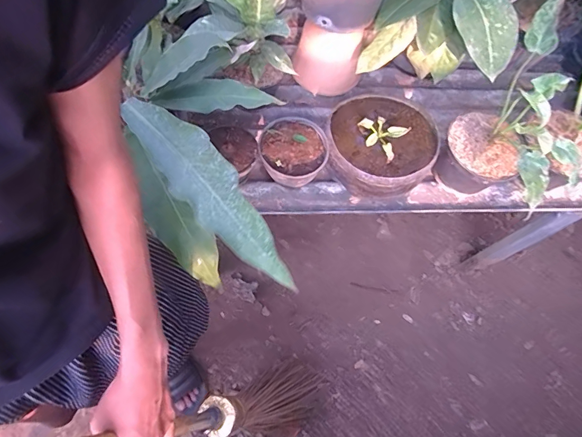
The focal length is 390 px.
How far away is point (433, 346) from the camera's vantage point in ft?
4.25

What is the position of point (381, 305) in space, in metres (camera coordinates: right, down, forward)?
(0.313, 0.299, 1.350)

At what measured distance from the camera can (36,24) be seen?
6.71 inches

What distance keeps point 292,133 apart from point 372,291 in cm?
73.8

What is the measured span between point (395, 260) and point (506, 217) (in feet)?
1.51

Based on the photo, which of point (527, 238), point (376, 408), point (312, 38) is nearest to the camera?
point (312, 38)

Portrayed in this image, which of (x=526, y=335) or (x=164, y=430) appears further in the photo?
(x=526, y=335)

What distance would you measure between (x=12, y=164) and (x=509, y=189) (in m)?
1.00

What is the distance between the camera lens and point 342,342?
1280mm

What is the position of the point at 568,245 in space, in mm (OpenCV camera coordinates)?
(1023, 99, 1458)

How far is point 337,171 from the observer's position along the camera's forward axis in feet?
2.71

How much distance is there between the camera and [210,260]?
57.2cm

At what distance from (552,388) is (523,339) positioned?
6.26 inches

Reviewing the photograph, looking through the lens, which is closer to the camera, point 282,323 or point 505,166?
point 505,166

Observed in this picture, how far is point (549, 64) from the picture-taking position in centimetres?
115.8

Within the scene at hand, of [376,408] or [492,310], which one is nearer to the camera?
[376,408]

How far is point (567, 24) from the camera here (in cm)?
102.7

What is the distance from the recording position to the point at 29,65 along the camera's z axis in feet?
0.60

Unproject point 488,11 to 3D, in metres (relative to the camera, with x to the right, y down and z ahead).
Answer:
(0.381, -0.399, 0.760)

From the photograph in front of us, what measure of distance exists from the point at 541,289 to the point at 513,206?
641mm

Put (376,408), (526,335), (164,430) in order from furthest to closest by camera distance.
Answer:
(526,335) > (376,408) > (164,430)

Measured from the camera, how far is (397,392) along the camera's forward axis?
4.024ft

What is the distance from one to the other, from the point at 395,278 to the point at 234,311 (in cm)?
57.8
